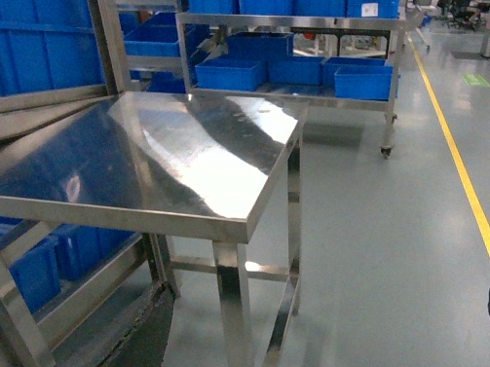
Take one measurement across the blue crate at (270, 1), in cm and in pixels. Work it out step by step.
Actual size ≈ 36.5 cm
Edges: (238, 1), (293, 2)
Size in pixels = √((293 − 238)² + (2 − 1)²) = 55 px
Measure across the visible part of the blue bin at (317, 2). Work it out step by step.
Actual size ≈ 33.0 cm
Edges: (295, 2), (345, 3)
Size in pixels = √((345 − 295)² + (3 − 2)²) = 50 px
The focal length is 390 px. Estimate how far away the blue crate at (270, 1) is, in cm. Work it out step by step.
Distance = focal length × actual size / size in pixels = 390 × 36.5 / 55 = 258.8 cm
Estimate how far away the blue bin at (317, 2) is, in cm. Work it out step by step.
Distance = focal length × actual size / size in pixels = 390 × 33.0 / 50 = 257.4 cm
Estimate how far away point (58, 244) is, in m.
1.151
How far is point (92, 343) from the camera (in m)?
0.077
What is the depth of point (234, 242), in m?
0.562
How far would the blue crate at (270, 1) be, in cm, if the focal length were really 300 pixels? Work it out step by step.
Distance = focal length × actual size / size in pixels = 300 × 36.5 / 55 = 199.1 cm
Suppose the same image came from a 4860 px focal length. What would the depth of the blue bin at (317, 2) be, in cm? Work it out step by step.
Distance = focal length × actual size / size in pixels = 4860 × 33.0 / 50 = 3207.6 cm
